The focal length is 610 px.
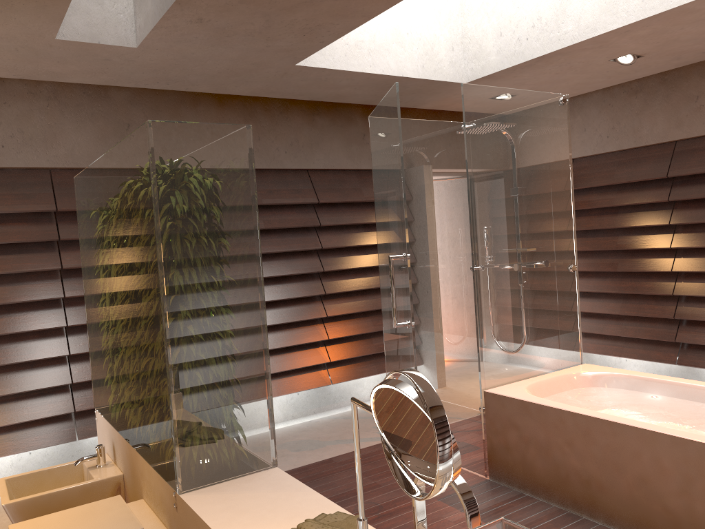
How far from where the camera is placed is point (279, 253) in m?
4.93

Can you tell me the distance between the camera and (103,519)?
2138mm

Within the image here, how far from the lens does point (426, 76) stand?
4388 millimetres

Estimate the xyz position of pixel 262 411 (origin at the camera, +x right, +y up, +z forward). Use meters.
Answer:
(-0.31, -0.51, 2.12)

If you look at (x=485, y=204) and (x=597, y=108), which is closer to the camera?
(x=485, y=204)

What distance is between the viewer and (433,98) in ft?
16.5

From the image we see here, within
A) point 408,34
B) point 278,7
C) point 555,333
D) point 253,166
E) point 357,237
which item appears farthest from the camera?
point 357,237

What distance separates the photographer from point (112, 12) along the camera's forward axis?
322 cm

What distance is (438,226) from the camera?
4.40 metres

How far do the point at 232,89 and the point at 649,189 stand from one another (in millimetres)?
3455

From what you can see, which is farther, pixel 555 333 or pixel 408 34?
pixel 408 34

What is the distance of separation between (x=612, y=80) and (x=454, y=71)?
133cm

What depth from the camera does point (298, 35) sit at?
3273 millimetres

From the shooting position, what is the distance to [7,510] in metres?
2.45

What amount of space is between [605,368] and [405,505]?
4.96ft

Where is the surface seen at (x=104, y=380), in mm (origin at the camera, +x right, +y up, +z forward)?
(-1170, -547, 2878)

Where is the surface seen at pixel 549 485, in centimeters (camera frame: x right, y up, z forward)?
(99, -111, 306)

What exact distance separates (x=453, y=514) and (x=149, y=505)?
148 centimetres

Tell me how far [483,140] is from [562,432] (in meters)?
1.60

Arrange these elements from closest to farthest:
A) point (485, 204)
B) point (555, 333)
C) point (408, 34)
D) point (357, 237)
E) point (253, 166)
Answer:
point (253, 166) < point (485, 204) < point (555, 333) < point (408, 34) < point (357, 237)

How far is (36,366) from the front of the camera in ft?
13.0

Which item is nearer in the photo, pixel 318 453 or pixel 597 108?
pixel 318 453

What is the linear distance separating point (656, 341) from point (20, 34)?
5.04 m
